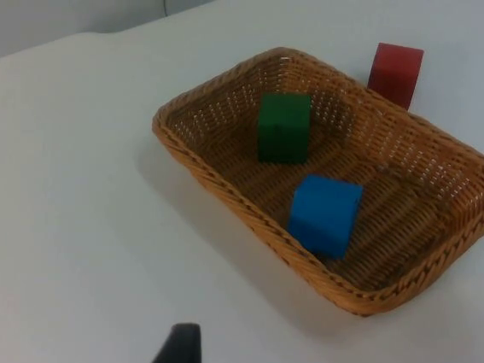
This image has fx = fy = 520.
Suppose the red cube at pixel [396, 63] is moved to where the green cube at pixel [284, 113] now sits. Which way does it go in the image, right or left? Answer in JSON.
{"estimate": "left"}

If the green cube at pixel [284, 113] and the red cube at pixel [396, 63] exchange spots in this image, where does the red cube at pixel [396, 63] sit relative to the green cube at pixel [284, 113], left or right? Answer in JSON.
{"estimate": "left"}

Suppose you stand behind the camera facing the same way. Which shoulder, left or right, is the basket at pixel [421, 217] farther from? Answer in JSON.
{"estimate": "left"}

